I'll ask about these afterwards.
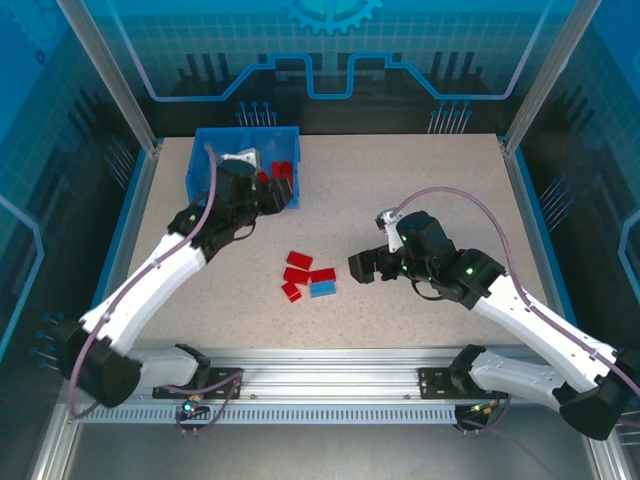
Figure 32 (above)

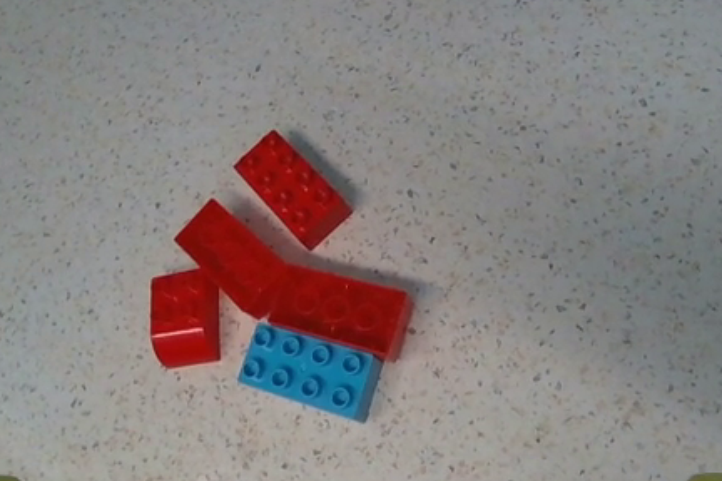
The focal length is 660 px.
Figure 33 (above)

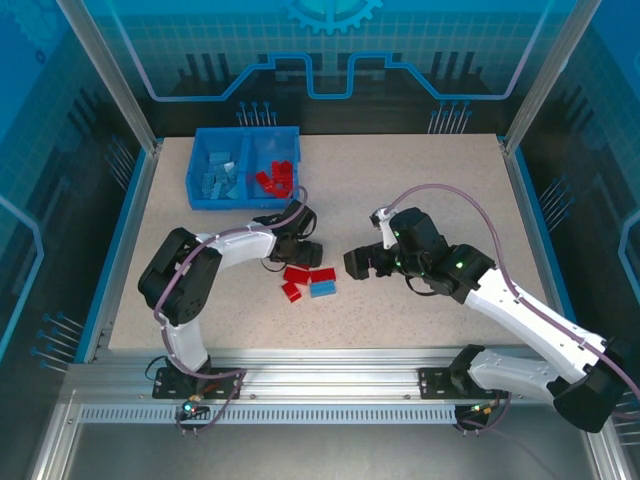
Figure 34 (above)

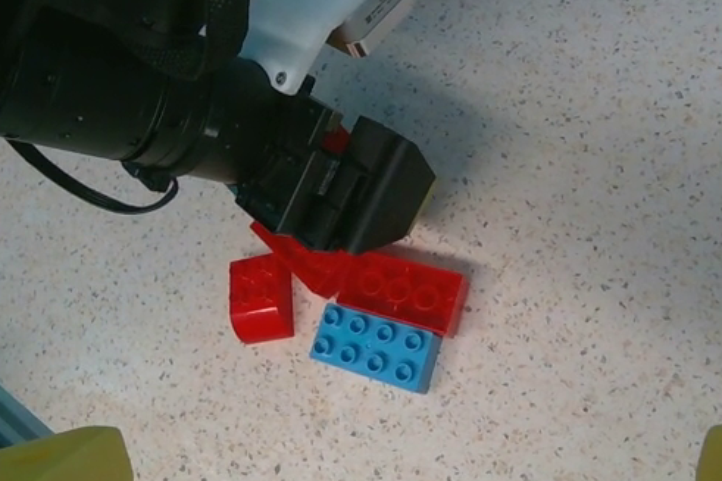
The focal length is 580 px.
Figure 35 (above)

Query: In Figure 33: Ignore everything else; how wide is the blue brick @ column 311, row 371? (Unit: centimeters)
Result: 3.0
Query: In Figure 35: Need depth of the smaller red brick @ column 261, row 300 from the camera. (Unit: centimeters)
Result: 33.0
